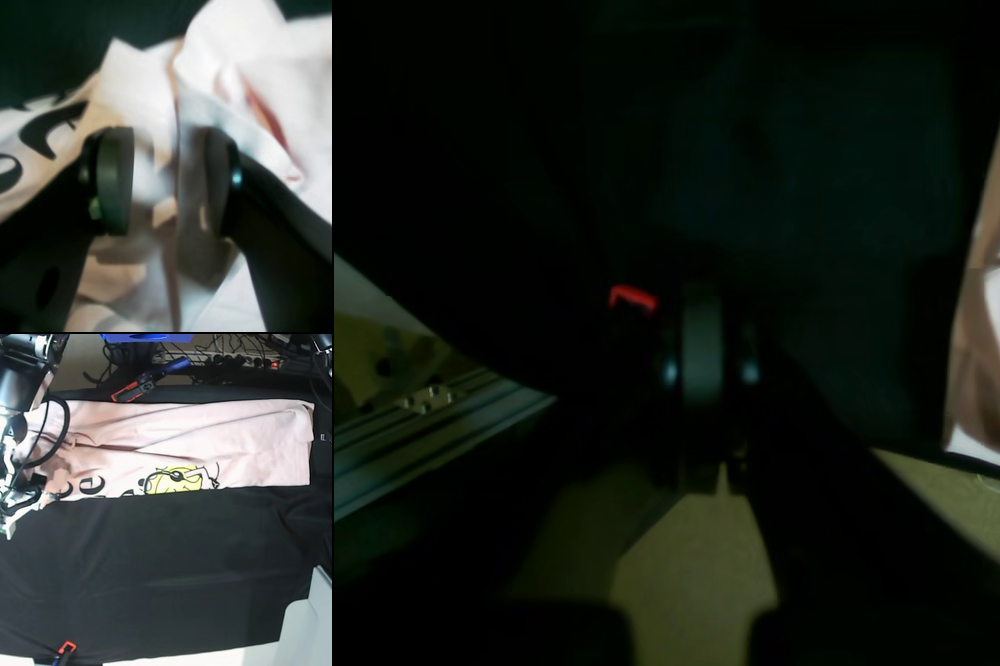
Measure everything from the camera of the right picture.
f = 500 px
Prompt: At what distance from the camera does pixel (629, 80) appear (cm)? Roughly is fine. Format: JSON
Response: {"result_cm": 22}

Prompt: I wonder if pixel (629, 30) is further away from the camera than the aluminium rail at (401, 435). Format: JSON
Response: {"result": false}

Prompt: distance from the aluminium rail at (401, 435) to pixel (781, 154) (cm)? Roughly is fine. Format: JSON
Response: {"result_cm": 45}

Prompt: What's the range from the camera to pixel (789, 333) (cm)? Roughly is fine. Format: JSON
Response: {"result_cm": 23}

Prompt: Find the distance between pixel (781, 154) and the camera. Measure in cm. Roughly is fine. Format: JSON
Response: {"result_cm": 21}

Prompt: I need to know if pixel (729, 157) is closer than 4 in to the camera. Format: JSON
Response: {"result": false}

